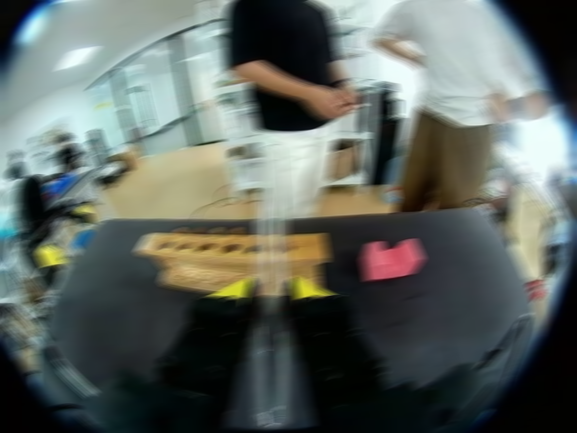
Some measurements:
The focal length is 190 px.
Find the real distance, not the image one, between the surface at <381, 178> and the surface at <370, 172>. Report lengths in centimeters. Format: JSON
{"estimate_cm": 15}
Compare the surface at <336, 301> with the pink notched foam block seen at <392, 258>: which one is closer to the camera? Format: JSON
{"estimate": "surface at <336, 301>"}
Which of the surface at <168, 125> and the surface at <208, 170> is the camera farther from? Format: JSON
{"estimate": "surface at <168, 125>"}
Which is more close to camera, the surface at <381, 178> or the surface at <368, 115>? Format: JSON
{"estimate": "surface at <368, 115>"}
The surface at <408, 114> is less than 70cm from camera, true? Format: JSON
{"estimate": false}
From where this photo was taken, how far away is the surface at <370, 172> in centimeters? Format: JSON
{"estimate_cm": 165}
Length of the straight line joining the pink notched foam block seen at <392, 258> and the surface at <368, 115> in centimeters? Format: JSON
{"estimate_cm": 144}
